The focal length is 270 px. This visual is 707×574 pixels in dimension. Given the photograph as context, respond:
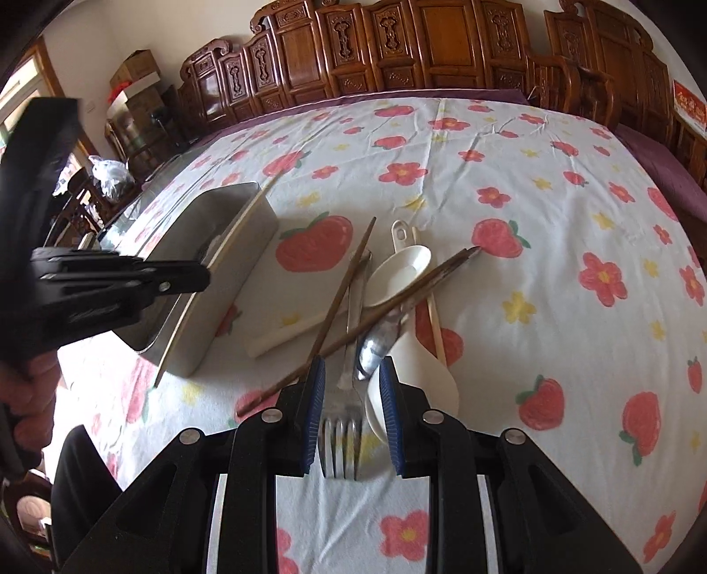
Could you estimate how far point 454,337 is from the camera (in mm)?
170

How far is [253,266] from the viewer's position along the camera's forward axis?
260 millimetres

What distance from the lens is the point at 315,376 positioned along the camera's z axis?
102mm

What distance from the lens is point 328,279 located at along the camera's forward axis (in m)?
0.23

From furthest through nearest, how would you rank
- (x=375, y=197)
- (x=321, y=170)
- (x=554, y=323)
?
(x=321, y=170) → (x=375, y=197) → (x=554, y=323)

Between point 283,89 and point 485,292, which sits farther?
point 283,89

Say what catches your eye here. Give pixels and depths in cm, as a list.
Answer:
- silver fork [342, 436]: 14.4 cm

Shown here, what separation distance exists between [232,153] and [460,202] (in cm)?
54.2

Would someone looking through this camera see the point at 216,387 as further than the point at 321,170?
No

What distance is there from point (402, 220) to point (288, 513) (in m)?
0.26

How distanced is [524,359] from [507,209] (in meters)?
0.15

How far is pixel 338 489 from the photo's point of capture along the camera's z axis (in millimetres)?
133

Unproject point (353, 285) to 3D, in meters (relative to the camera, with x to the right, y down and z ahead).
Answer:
(0.001, -0.010, 0.215)

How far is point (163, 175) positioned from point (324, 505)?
3.383 ft

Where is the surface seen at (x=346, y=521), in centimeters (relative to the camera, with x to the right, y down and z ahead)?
(-0.3, 13.0, 12.0)

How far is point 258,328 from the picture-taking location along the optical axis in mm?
216

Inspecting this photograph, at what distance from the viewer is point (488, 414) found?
0.447 ft

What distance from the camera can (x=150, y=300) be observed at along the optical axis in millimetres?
105
